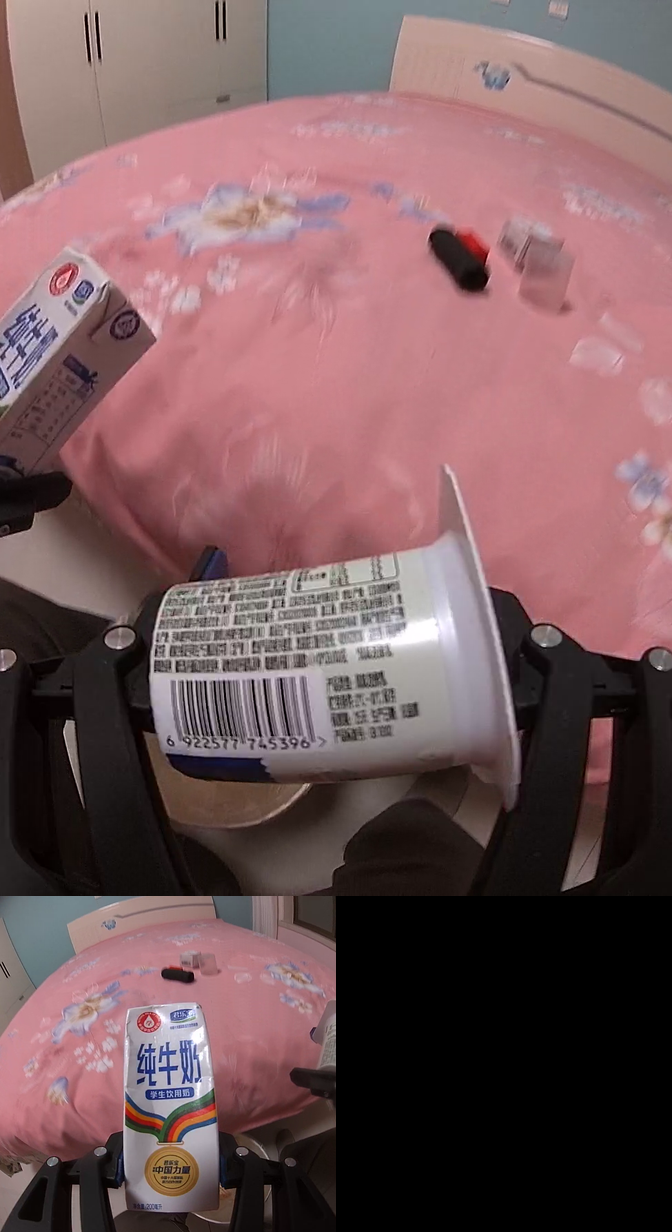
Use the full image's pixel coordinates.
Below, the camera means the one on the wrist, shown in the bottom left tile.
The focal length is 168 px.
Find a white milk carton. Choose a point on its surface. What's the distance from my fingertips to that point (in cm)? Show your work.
Where the fingertips would meet: at (172, 1121), depth ≈ 13.1 cm
White milk carton: at (170, 1093), depth ≈ 8.3 cm
Forward = object depth - fingertip depth = 8.3 - 13.1 = -4.8 cm
Right of the fingertips ≈ -0.1 cm
Down from the fingertips ≈ -2.7 cm
Distance = √(forward² + right² + down²) = √((-4.8)² + (-0.1)² + (-2.7)²) = 5.5 cm
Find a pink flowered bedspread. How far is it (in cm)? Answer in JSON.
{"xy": [244, 1037], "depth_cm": 23.0}
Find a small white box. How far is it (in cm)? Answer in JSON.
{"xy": [189, 959], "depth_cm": 38.2}
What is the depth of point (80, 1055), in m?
0.272
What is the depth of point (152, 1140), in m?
0.077
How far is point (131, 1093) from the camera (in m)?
0.084
